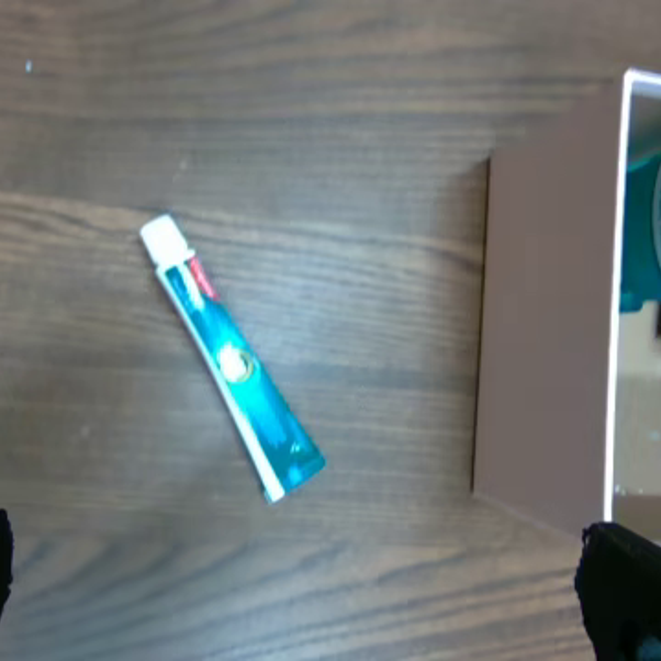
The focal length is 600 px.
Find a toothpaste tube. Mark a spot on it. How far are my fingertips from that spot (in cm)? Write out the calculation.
Where the fingertips would meet: pixel (285, 543), depth ~ 9.5 cm
Toothpaste tube: pixel (283, 452), depth ~ 28.8 cm
Ahead = object depth - fingertip depth = 28.8 - 9.5 = 19.3 cm
Right of the fingertips ~ -0.3 cm
Down from the fingertips ~ 2.4 cm
Total distance = sqrt(ahead**2 + right**2 + down**2) = sqrt(19.3**2 + (-0.3)**2 + 2.4**2) = 19.5 cm
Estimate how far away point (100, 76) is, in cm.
29.0
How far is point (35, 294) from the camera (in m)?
0.279
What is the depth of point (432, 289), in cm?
31.8
